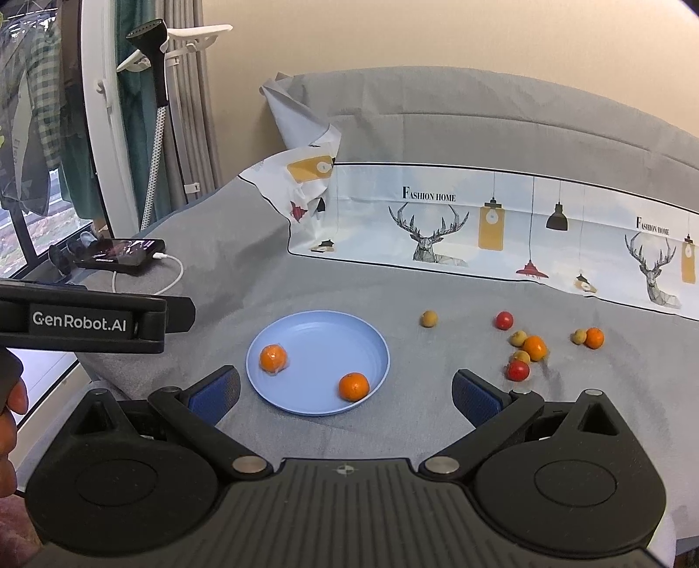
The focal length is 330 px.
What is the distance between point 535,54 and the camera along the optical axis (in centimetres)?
57.6

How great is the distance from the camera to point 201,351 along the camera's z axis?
18.25 inches

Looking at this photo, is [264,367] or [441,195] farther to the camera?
[441,195]

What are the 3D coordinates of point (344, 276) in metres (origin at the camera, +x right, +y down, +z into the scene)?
(-0.007, -0.033, 0.653)

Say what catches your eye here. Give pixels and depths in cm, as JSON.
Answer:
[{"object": "blue plate", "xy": [319, 337], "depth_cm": 50.1}]

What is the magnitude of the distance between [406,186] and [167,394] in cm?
73.8

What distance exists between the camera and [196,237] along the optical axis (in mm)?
484

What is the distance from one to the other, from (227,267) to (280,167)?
1.027 ft

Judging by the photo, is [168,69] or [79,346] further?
[168,69]

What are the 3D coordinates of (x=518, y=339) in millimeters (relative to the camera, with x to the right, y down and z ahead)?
(271, 74, 464)

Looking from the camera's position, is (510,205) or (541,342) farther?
(510,205)

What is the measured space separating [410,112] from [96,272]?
70.7cm

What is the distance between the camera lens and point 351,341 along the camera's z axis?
490 millimetres

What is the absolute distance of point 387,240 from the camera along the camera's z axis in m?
0.764

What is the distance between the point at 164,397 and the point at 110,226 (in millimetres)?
1250

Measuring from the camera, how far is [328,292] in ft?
2.004

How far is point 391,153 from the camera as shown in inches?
28.31

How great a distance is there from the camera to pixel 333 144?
0.708m
